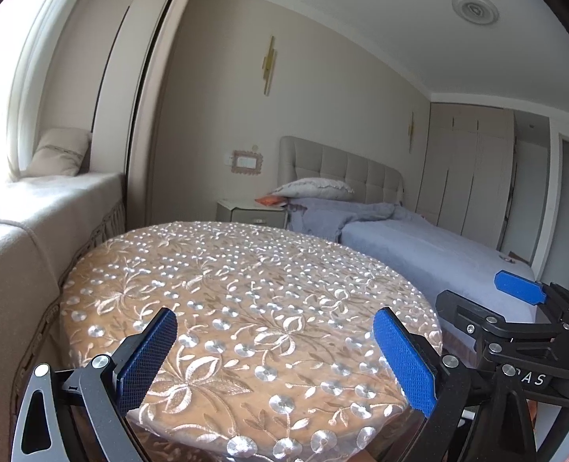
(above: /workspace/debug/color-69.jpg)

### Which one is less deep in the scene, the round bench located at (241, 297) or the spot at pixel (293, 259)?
The round bench located at (241, 297)

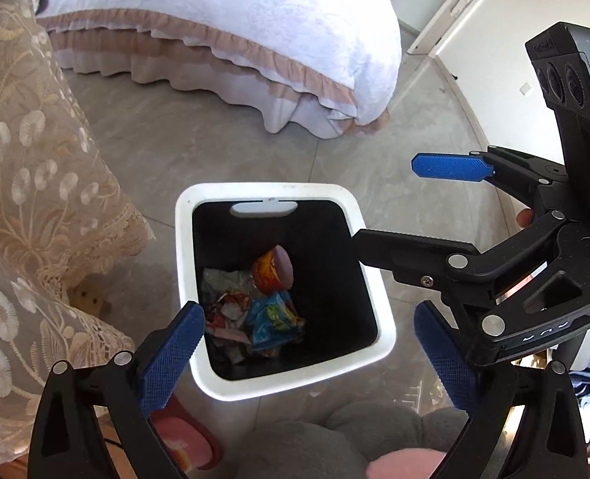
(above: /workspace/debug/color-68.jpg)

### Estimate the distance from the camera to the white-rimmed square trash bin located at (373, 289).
26.5 centimeters

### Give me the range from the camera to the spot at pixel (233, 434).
37.3 centimeters

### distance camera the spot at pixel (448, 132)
121.0 centimeters

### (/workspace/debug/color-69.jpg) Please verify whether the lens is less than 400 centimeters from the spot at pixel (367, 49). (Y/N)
Y

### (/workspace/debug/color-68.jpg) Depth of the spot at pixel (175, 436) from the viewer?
28.2 centimeters

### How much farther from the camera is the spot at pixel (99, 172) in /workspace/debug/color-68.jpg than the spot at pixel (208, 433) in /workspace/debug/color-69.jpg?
5.3 centimeters

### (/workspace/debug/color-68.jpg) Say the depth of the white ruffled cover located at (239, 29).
43.2 centimeters

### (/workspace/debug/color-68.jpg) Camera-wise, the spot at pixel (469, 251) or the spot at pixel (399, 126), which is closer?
The spot at pixel (469, 251)

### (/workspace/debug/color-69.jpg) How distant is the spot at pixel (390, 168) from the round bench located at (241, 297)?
300.5 centimeters

